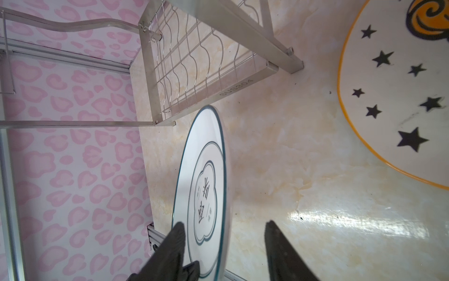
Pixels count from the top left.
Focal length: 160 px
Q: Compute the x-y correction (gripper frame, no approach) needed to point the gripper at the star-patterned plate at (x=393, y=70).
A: right by 18.0 cm, up by 7.6 cm
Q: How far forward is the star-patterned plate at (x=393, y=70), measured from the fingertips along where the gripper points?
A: 11.4 cm
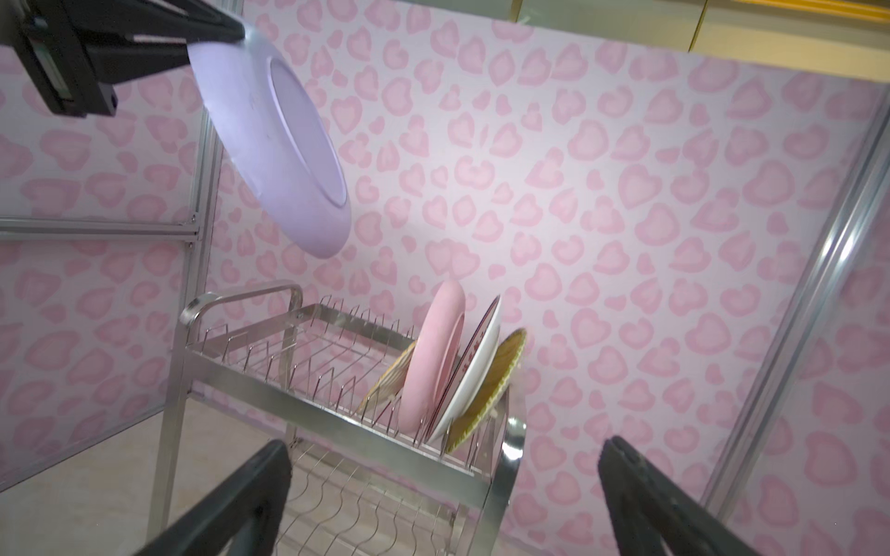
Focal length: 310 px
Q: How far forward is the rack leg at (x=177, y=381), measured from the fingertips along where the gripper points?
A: 21.6 cm
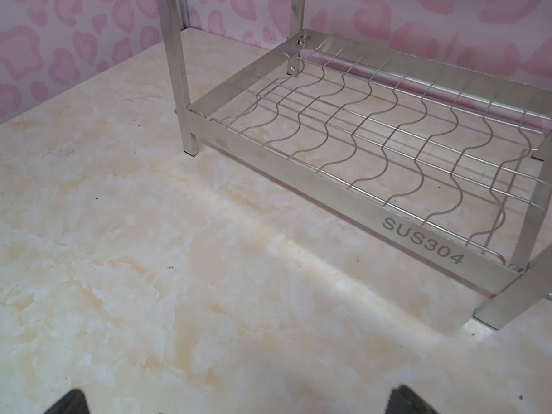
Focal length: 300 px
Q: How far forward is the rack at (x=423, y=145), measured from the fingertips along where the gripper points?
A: 35.9 cm
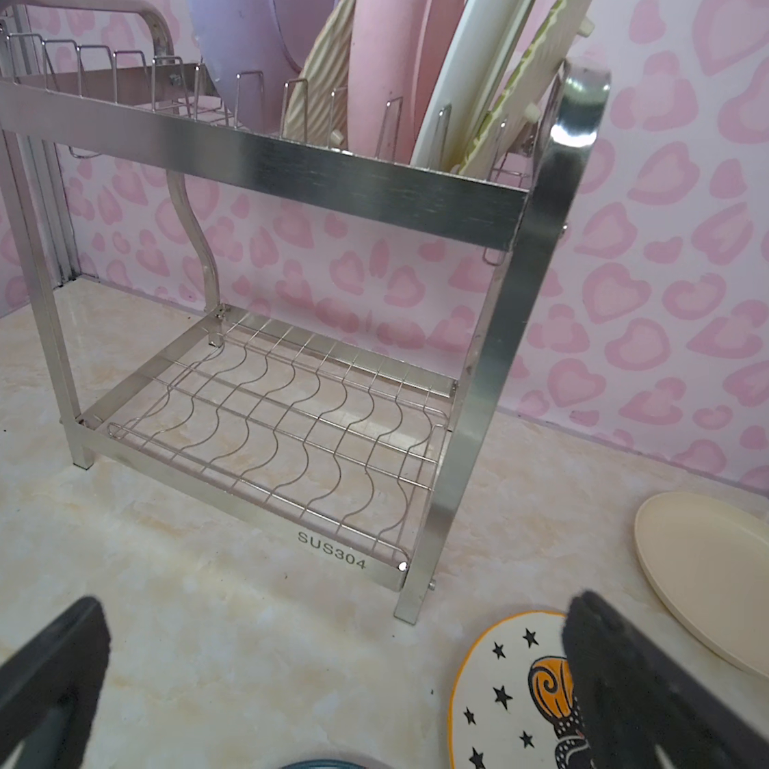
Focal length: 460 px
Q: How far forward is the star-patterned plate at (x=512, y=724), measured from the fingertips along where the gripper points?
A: 13.7 cm
